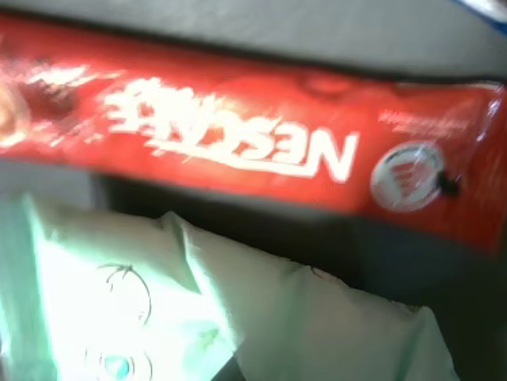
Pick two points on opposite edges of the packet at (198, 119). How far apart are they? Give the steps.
Real size ≈ 2.6 cm
Edges: (186, 186), (210, 53)
Size in pixels = √((210 - 186)² + (186 - 53)²) = 135 px
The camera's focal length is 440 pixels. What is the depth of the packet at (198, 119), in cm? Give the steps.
Distance = focal length × real size / size in pixels = 440 × 2.6 / 135 = 8.5 cm
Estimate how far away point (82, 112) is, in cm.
8.3
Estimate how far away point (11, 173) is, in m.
0.10
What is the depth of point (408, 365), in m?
0.08
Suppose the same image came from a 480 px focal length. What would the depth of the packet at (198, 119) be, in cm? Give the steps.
Distance = focal length × real size / size in pixels = 480 × 2.6 / 135 = 9.2 cm
